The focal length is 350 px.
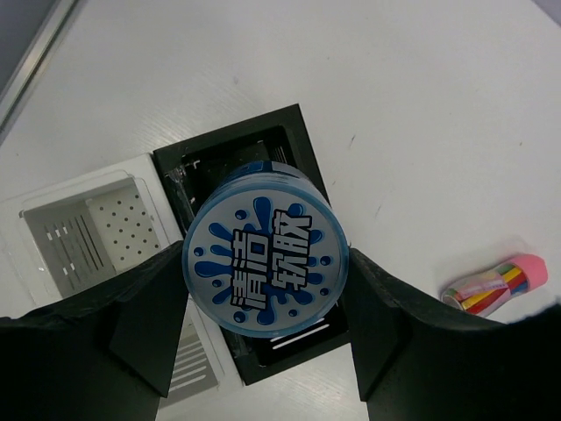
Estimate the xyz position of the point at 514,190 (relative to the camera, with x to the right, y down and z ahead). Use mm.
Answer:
(299, -29, 436)

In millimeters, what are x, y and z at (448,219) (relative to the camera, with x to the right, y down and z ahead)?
(207, 7, 423)

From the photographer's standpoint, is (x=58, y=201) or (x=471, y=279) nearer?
(x=58, y=201)

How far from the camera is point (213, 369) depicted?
256mm

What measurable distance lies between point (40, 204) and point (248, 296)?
0.17 m

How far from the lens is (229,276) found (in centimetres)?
13.1

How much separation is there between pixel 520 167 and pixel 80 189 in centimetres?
48.7

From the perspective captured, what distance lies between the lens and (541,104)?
0.43 metres

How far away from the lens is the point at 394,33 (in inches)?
15.17

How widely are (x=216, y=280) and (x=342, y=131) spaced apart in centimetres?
29.7

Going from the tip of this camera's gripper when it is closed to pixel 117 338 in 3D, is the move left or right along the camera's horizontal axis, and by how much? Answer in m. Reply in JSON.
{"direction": "left", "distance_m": 0.032}

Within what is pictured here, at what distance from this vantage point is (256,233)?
126 mm

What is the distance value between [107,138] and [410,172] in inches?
13.20

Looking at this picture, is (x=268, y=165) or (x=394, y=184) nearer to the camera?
(x=268, y=165)

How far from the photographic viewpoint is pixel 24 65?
0.33 m

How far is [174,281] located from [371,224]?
0.32 m

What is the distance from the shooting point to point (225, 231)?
0.13 metres

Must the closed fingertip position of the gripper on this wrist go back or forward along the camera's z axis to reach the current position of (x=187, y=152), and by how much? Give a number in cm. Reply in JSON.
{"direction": "forward", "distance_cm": 8.6}

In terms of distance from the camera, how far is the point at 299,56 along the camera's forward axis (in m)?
0.37

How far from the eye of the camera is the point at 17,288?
34.4cm

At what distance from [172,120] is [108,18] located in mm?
112

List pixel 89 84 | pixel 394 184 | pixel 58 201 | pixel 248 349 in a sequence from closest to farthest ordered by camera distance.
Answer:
pixel 58 201 → pixel 248 349 → pixel 89 84 → pixel 394 184

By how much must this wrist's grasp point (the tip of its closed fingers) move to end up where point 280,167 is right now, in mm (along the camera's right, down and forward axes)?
(6, -39, 14)

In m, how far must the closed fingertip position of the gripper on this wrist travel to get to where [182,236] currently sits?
0.11

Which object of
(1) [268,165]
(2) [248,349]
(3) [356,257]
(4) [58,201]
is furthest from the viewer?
(2) [248,349]

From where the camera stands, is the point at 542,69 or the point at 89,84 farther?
the point at 542,69

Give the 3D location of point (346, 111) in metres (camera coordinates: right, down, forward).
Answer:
(0.074, -0.114, 0.385)
